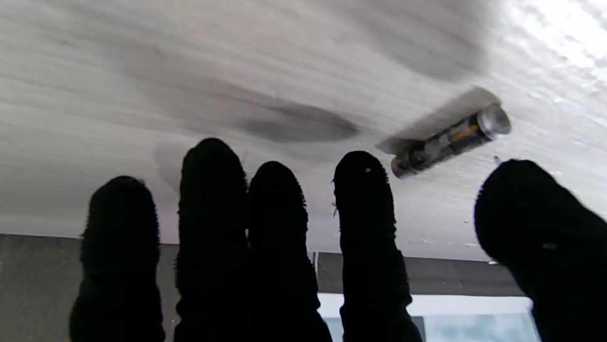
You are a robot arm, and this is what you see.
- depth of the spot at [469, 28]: 7.3 cm.
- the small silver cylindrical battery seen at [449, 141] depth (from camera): 11.1 cm.
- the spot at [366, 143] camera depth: 12.6 cm.
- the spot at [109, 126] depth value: 10.8 cm.
